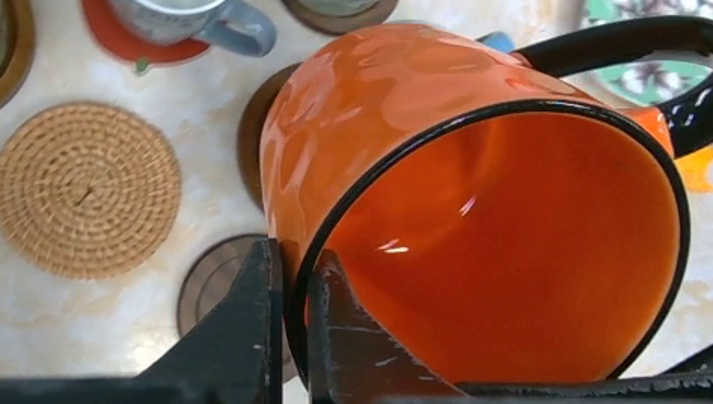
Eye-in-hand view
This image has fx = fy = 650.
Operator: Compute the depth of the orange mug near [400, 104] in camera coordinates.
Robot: About 130 mm.
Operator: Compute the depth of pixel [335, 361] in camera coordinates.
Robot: About 83 mm.
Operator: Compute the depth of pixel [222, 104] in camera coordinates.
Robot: About 385 mm.
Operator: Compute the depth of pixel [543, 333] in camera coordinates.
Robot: About 173 mm.
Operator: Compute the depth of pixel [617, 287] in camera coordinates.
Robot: About 164 mm.
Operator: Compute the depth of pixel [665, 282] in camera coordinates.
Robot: About 151 mm.
